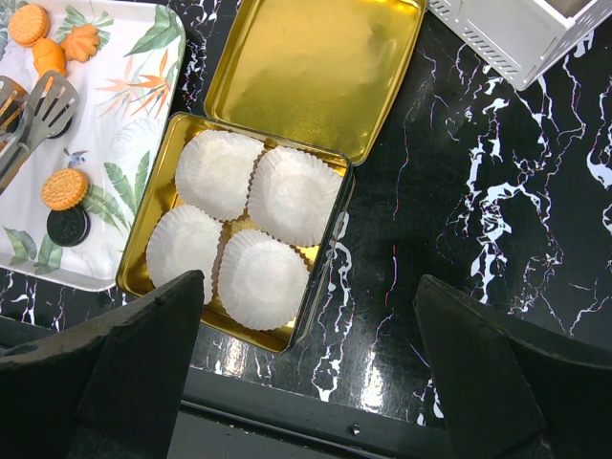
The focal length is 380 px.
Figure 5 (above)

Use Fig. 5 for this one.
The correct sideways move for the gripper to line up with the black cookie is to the left.
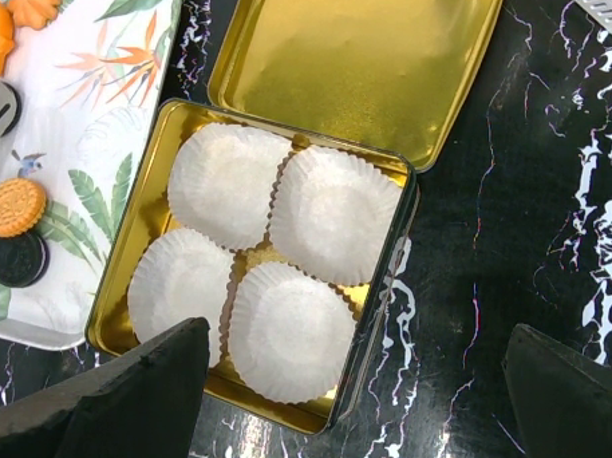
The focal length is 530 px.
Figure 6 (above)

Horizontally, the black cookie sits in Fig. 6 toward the left.
